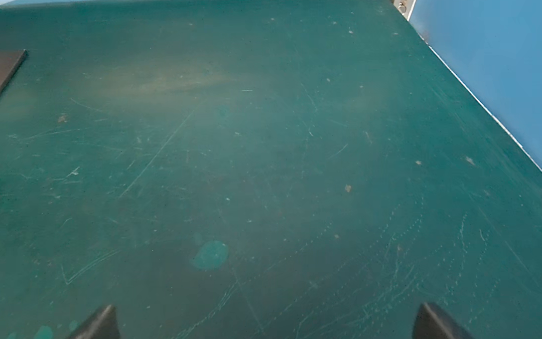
(1) Verify: the dark green table located at (x=248, y=168) has smaller depth from the camera than the point at (x=40, y=62).
Solution: Yes.
(2) State how much farther from the camera the point at (x=18, y=209) is than the point at (x=69, y=327). Give it in inches.
Solution: 1.4 inches.
(3) In terms of depth, which comes first from the camera: the point at (x=396, y=319) or the point at (x=300, y=169)?
Solution: The point at (x=396, y=319).
